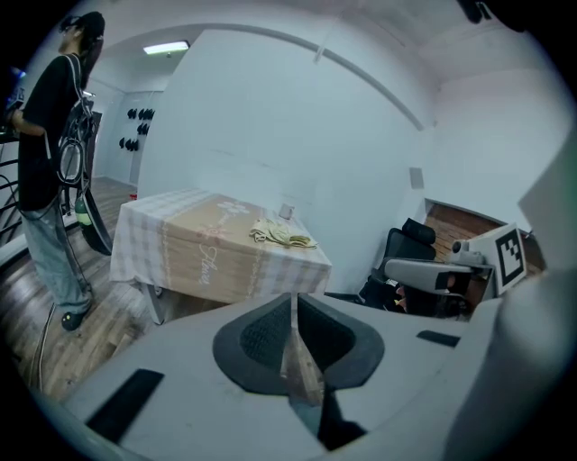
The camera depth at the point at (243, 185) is 88.6cm.
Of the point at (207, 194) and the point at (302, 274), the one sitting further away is the point at (207, 194).
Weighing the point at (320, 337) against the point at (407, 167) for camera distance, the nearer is the point at (320, 337).
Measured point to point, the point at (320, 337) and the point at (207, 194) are 93.9cm apart.
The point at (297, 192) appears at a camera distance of 96.4cm.
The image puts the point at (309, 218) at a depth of 104.7cm.
